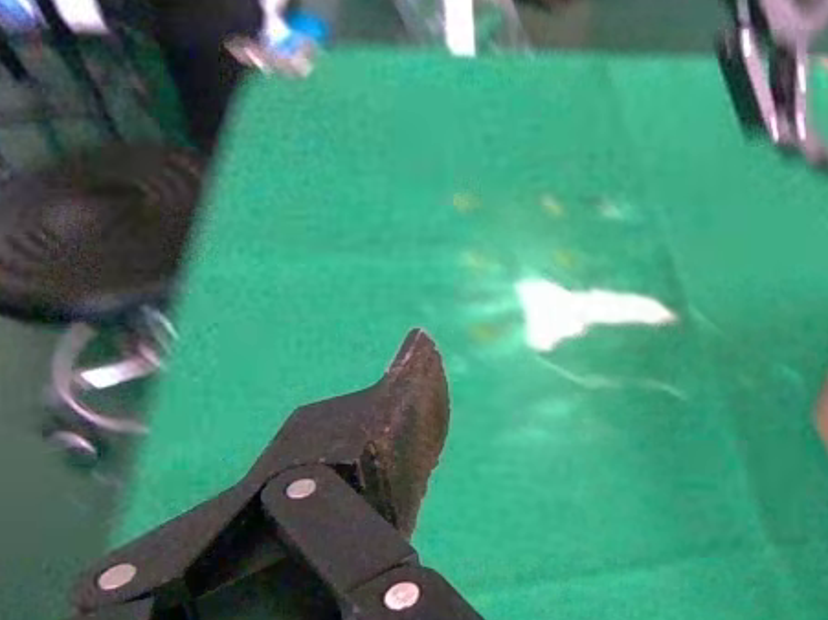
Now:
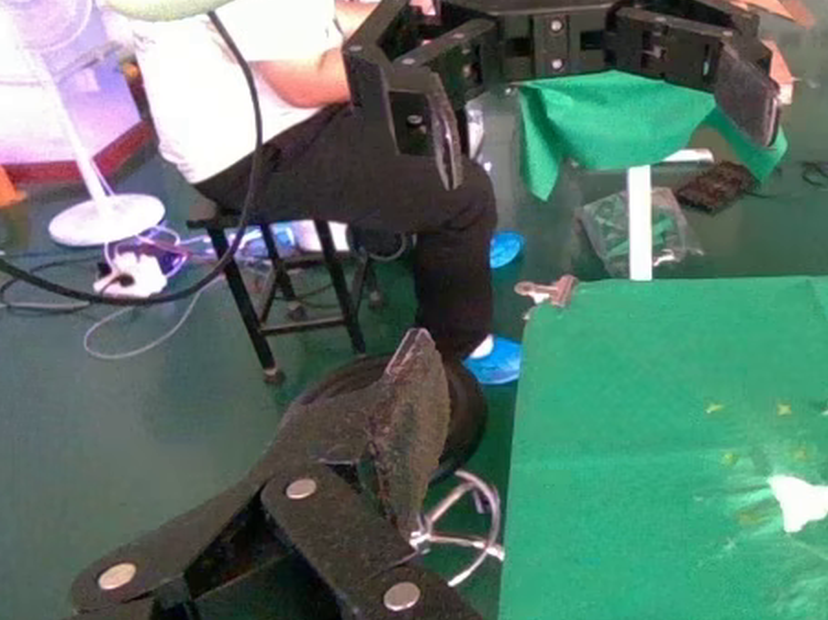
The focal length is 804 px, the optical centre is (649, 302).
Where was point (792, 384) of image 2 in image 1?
[564, 176]
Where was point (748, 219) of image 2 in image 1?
[588, 18]
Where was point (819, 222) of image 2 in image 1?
[664, 27]
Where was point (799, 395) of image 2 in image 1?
[571, 189]
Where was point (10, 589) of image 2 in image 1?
out of view
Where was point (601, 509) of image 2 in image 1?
[299, 321]
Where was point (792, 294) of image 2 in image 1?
[583, 75]
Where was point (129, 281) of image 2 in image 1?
out of view
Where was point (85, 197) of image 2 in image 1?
out of view
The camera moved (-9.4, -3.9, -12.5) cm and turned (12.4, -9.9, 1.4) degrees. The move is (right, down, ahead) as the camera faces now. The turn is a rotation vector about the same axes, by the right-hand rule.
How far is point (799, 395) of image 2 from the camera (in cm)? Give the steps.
Same point in image 1: (571, 189)
Lens distortion: small
With the camera's turn undone = (571, 189) rotated by (-12.4, 9.9, -1.4) degrees = (710, 365)
Shift in x = 710 - 799 = -89 px
Pixels from centre = 710 - 649 = 61 px
Depth = (focal length × move right - pixels from centre × move ahead) / shift = (804 × (-9.4) - 61 × (-12.5)) / (-89) = (-7557.6 - (-762.5)) / (-89) = -6795.1 / (-89) = 76.3 cm
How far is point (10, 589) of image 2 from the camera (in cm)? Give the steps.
Same point in image 1: out of view, so can't triangulate
Estimated depth ≈ 145.8 cm
